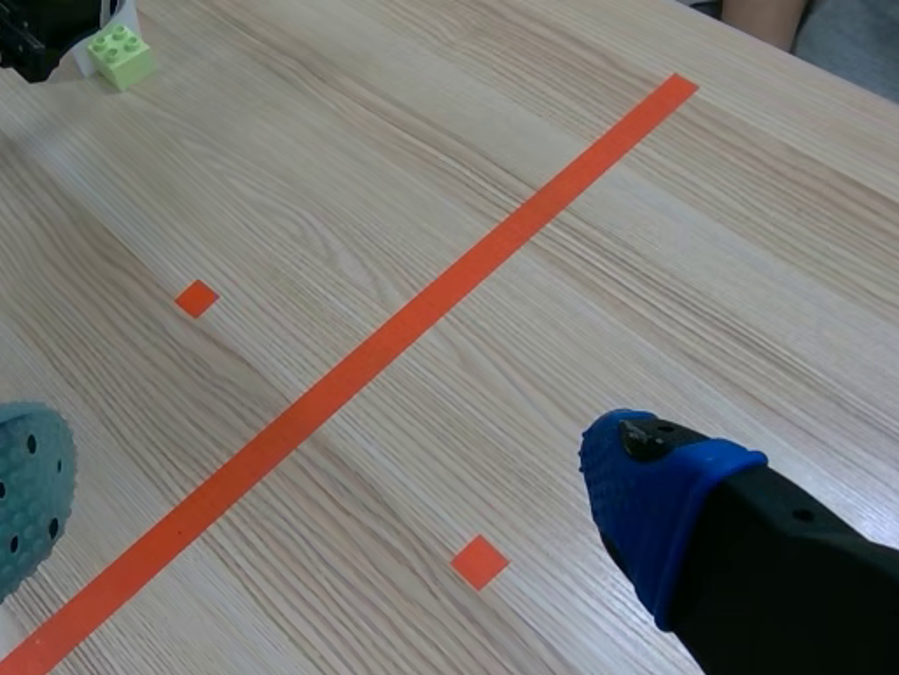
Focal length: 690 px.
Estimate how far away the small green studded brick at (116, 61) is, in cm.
47.8
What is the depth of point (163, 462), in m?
0.35
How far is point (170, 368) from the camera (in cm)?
37.5
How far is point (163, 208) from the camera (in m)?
0.43
